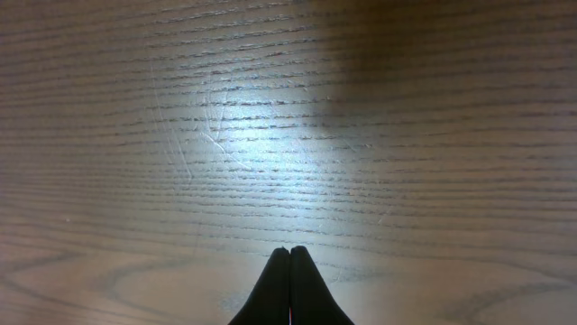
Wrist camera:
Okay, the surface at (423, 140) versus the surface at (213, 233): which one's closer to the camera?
the surface at (423, 140)
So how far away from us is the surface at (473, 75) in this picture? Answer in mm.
approximately 93 millimeters
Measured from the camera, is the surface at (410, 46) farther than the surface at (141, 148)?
no
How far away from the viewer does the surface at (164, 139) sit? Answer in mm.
approximately 127 millimeters
